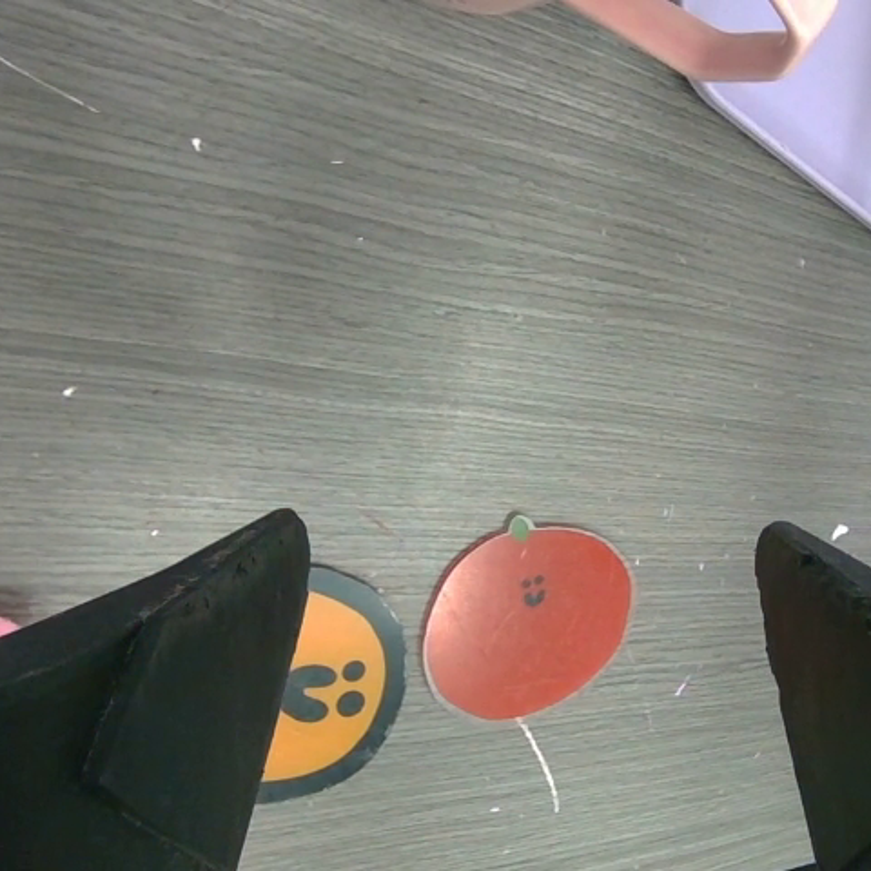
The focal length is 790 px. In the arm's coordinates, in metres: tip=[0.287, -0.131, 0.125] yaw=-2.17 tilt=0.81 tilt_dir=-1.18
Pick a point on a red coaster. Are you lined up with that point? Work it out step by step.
Red coaster: at (528, 623)
Spot straight below the gripper: (353, 430)
Offset right in the image: about 0.063 m
Offset up in the image: about -0.082 m
Image right, in the arm's axes = (cos(yaw), sin(yaw)) = (cos(-2.17), sin(-2.17)) = (-0.564, -0.826)
Image up, in the arm's axes = (-sin(yaw), cos(yaw)) = (0.826, -0.564)
Move = offset right * image right + offset up * image up = 0.063 * (-0.564, -0.826) + (-0.082) * (0.826, -0.564) = (-0.103, -0.006) m
New position = tip + move = (0.287, -0.131) + (-0.103, -0.006) = (0.184, -0.137) m
Distance to move = sqrt((-0.103)^2 + (-0.006)^2) = 0.103 m
Lined up (within 0.02 m)? 0.103 >= 0.02, so no
